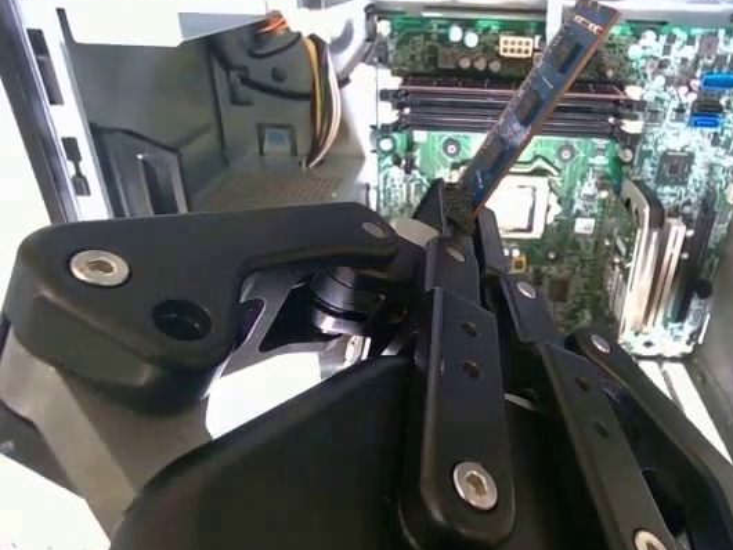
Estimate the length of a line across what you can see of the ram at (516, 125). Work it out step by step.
Actual span ~ 5.9 cm
Opposite edges: (470, 193), (601, 5)
Span in pixels = sqrt((601 - 470)**2 + (193 - 5)**2) = 229 px
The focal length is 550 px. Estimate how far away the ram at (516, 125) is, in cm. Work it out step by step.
Depth = focal length * actual span / span in pixels = 550 * 5.9 / 229 = 14.2 cm
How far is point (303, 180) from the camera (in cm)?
33.8
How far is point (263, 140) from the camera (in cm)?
37.6
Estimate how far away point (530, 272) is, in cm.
40.3
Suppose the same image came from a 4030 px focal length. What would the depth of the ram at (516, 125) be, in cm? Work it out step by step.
Depth = focal length * actual span / span in pixels = 4030 * 5.9 / 229 = 103.8 cm
